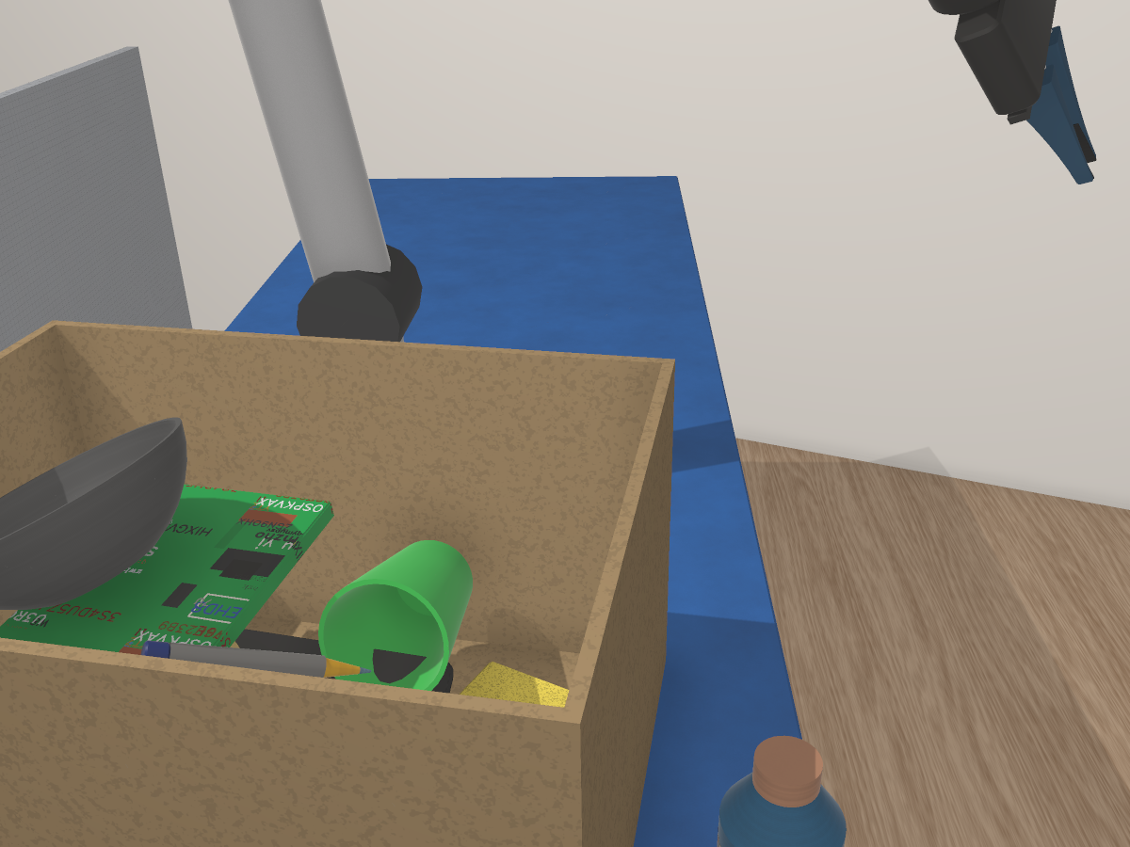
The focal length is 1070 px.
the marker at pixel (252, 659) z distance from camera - 0.54 meters
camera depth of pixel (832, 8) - 2.40 meters
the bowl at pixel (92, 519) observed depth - 0.51 meters
